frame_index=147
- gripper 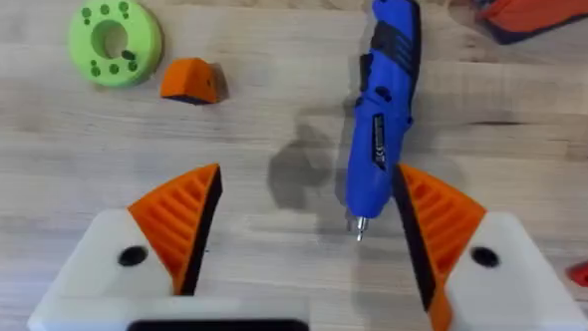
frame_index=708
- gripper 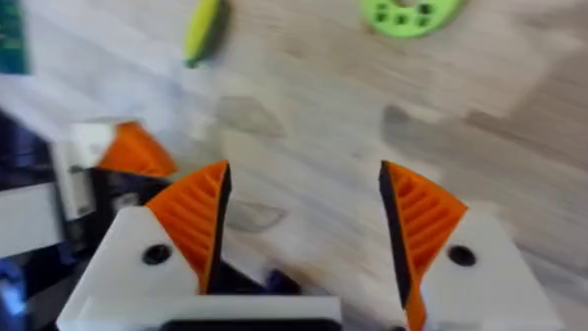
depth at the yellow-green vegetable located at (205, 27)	16.5in
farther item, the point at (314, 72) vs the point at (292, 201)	the point at (292, 201)
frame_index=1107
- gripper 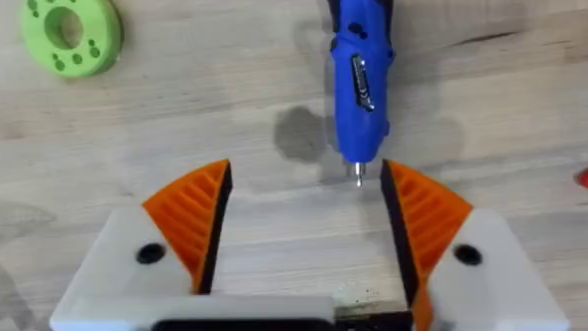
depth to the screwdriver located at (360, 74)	11.9in
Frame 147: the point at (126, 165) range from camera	15.3in
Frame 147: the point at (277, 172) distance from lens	14.8in
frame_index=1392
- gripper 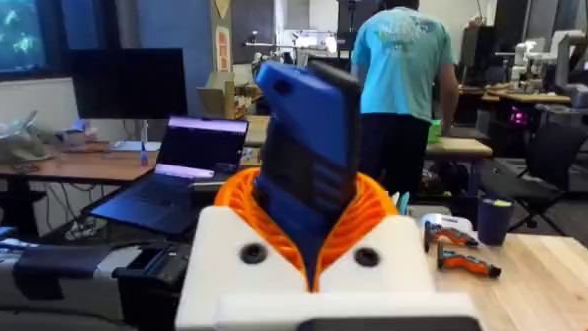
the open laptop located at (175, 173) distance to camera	44.4in
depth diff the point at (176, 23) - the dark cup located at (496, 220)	94.9in
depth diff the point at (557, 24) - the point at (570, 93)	34.7in
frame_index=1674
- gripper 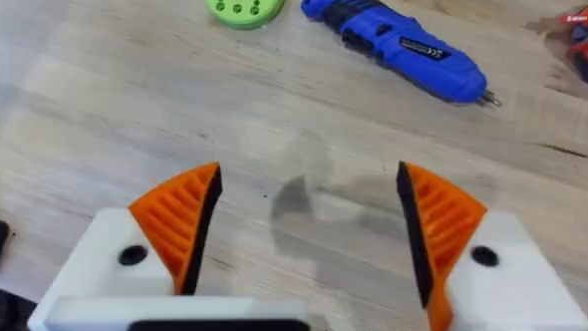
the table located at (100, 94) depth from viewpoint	16.8in
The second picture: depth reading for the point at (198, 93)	19.1in
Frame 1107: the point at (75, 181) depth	15.8in
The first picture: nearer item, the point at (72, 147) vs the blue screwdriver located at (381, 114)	the blue screwdriver located at (381, 114)
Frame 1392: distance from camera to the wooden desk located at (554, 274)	27.9in
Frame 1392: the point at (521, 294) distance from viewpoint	25.5in
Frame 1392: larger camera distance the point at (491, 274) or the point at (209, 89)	the point at (209, 89)
